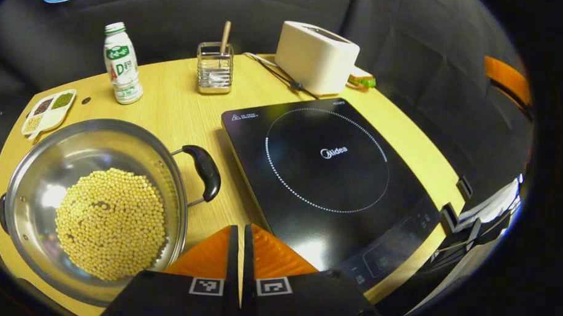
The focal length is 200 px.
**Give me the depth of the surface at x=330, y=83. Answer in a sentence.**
The distance between the camera and the surface at x=330, y=83 comes out to 412 mm.

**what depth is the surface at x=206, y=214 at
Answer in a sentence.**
The surface at x=206, y=214 has a depth from the camera of 226 mm.

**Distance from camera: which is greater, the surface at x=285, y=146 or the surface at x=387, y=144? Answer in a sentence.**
Of the surface at x=285, y=146 and the surface at x=387, y=144, the one sitting further away is the surface at x=387, y=144.

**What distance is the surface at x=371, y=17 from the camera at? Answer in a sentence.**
The surface at x=371, y=17 sits 609 mm from the camera.

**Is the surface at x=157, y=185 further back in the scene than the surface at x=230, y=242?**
yes

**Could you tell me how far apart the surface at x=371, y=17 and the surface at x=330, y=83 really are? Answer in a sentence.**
The distance separating the surface at x=371, y=17 and the surface at x=330, y=83 is roughly 651 mm.

